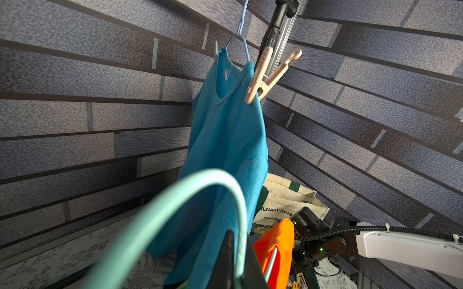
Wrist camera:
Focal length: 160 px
Is your hand currently to the left of the white clothespin at (259, 87)? (yes/no)
Answer:
yes
Would a straight-line move of 8 centimetres from the gripper's fingertips be enough to reach the blue garment at (240, 119)? (yes/no)
Answer:
no
